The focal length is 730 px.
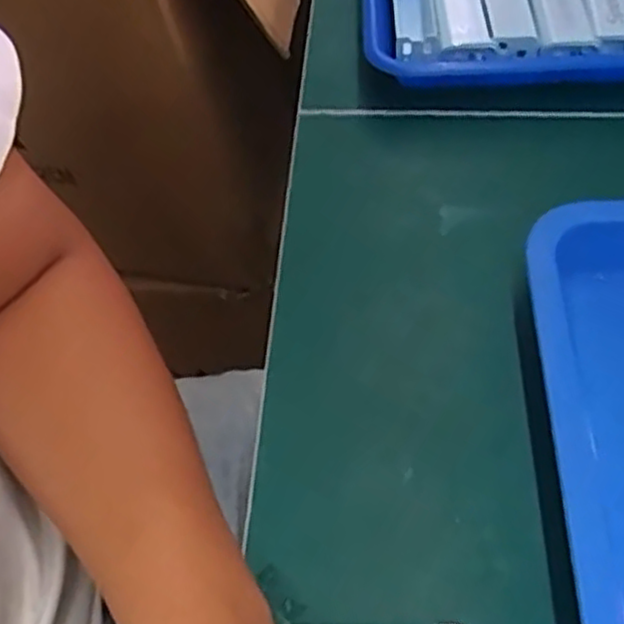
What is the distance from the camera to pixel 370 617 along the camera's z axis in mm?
285

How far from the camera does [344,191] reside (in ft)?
1.38

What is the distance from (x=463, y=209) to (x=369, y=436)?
156 millimetres

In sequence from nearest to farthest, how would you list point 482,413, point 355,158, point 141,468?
point 141,468
point 482,413
point 355,158

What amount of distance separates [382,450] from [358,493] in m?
0.02

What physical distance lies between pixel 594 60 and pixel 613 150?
2.20 inches

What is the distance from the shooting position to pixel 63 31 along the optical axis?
0.52 m

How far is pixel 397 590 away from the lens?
0.951ft

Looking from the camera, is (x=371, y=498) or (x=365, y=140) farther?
(x=365, y=140)

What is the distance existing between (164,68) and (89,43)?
53 millimetres

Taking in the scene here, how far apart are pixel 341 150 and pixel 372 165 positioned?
0.02 meters

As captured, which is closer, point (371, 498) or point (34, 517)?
point (371, 498)

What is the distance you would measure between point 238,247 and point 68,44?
21.9cm

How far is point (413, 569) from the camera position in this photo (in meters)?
0.29

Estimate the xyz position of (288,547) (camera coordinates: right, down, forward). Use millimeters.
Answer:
(-9, 98, 301)

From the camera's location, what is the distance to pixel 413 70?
17.41 inches

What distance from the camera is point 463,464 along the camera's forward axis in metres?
0.32

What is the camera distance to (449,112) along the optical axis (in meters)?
0.46

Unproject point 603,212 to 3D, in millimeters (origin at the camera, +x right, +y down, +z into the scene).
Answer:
(146, -50, 356)

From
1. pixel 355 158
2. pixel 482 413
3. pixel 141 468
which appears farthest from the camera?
pixel 355 158

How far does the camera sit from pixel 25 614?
334 mm

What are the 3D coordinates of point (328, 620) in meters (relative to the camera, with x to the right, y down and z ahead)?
(0.007, 0.122, 0.284)

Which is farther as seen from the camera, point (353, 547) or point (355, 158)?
point (355, 158)
